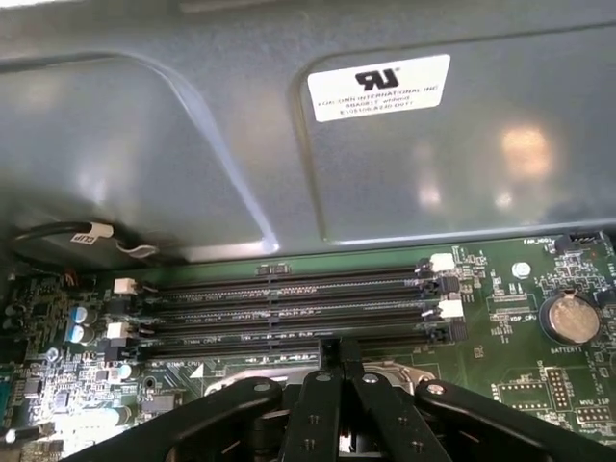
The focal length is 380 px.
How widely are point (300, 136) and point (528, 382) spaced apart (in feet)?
0.47

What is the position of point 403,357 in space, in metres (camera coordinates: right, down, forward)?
(0.042, 0.054, 0.169)

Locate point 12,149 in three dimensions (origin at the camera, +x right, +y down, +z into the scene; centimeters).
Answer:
(-8.2, -2.4, 10.4)

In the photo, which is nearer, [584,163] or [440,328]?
[584,163]

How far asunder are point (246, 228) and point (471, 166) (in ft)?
0.31

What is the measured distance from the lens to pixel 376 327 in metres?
0.17

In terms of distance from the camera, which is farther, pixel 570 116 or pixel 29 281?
pixel 29 281

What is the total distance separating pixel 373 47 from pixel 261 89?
25 mm

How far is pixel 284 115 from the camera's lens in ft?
0.30

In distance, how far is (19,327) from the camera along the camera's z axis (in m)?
0.19

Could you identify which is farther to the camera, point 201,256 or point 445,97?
point 201,256

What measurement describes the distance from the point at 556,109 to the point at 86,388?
8.47 inches

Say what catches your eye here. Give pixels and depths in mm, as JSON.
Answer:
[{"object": "coin battery", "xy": [569, 317], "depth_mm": 162}, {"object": "grey case wall", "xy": [192, 144], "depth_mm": 106}, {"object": "board", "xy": [462, 352], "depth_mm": 167}]

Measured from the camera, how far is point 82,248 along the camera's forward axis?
0.17 meters

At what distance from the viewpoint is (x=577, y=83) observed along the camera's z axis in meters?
0.09

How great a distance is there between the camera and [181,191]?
0.13 m

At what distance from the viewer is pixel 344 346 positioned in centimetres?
14.8

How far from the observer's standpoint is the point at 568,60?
7.9cm
